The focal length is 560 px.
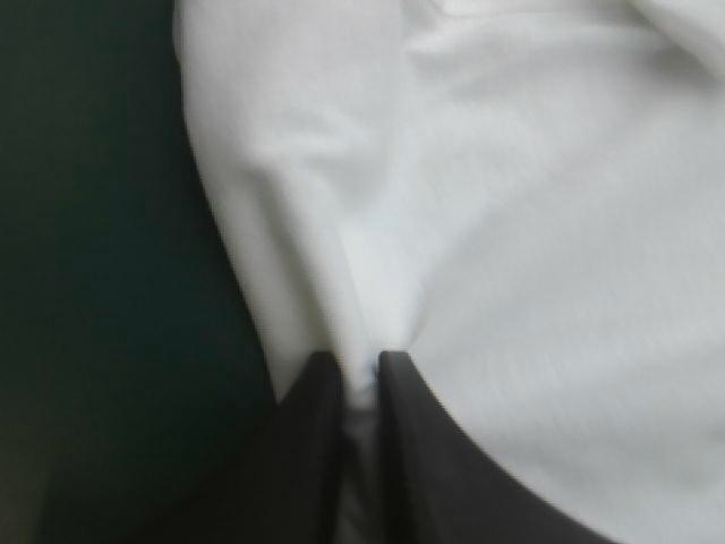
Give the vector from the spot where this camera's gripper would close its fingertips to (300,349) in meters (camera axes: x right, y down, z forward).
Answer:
(-0.014, -0.009, 0.001)

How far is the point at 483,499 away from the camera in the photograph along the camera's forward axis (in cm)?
6.7

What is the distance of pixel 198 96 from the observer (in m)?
0.125

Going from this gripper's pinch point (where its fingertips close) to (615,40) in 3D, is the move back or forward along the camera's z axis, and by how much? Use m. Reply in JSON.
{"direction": "forward", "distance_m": 0.031}

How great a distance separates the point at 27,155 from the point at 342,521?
0.105 meters

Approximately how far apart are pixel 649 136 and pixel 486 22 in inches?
2.05

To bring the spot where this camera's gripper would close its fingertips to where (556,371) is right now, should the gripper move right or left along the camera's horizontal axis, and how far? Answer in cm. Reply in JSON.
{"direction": "right", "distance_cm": 4.4}

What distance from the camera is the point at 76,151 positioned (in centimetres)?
13.0

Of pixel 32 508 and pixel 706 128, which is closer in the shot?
pixel 32 508

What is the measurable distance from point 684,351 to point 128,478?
5.09 inches

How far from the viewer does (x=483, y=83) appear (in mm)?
142

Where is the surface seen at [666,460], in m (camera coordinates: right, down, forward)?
(0.072, 0.050, 0.132)

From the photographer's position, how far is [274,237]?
0.122m

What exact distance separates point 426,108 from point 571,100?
0.129 feet

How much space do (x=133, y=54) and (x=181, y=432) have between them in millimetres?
90

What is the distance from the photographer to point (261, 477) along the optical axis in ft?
0.236

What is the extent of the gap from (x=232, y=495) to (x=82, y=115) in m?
0.101

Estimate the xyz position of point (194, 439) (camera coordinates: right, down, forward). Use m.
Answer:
(-0.035, 0.041, 0.119)

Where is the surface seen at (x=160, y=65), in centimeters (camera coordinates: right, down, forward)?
(-4.8, -4.4, 13.8)

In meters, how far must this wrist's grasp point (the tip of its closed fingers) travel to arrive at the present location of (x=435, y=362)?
0.017

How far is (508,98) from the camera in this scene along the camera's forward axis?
14.3 cm

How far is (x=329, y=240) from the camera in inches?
4.79

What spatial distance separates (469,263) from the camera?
133 millimetres
